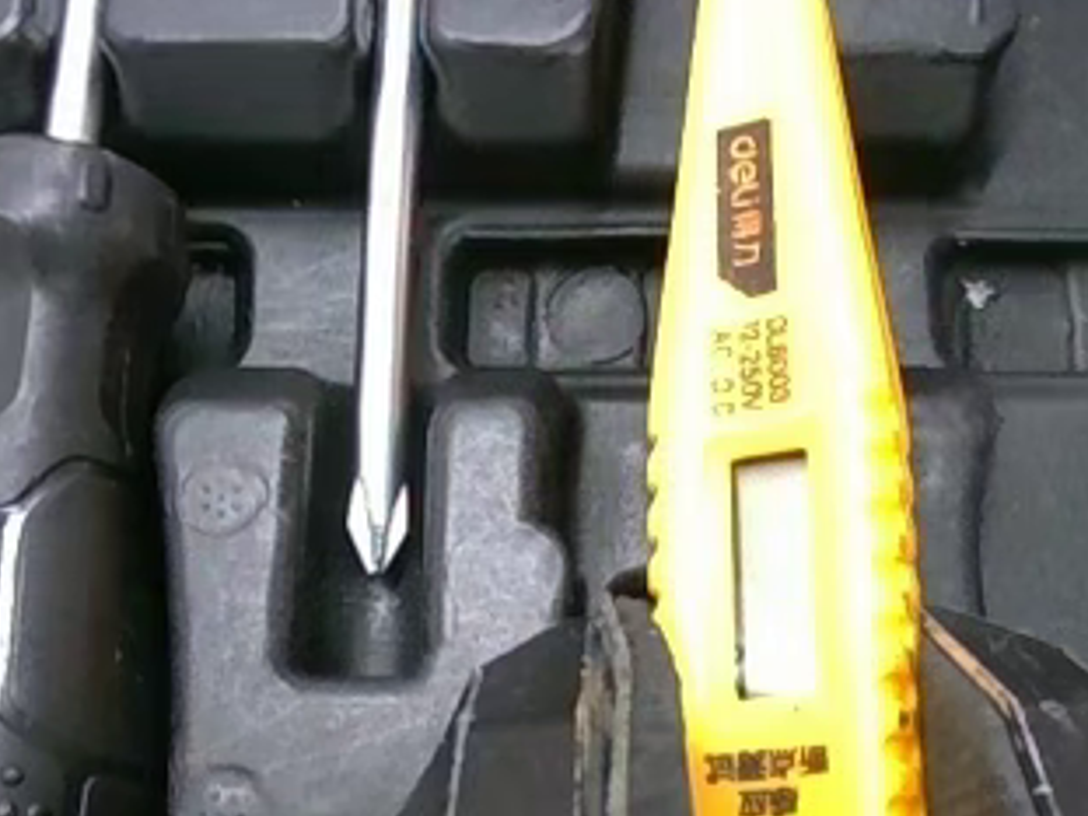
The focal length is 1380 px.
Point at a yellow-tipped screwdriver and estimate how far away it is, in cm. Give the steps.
Position in the image: (785, 579)
Edges: (653, 553), (915, 535)
Apparent span = √((915 - 653)² + (553 - 535)²) = 263 px
True span ≈ 1.9 cm
Depth = focal length · true span / apparent span = 1380 · 1.9 / 263 = 10.0 cm
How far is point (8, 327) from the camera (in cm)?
10.6
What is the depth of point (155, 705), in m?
0.10
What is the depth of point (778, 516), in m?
0.10
